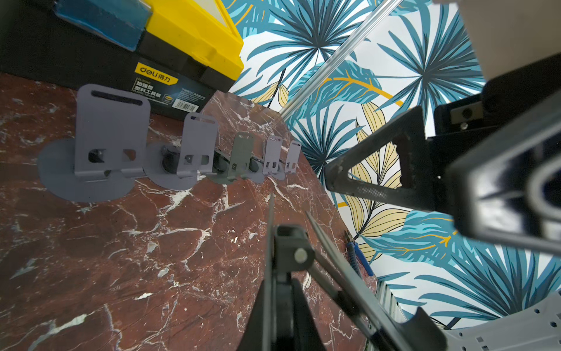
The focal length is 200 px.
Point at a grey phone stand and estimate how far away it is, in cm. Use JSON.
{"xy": [90, 167], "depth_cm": 19.0}
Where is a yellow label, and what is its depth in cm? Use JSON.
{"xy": [143, 70], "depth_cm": 27.4}
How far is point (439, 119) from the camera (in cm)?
13.7
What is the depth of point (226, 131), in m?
0.482
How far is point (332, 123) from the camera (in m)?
0.784
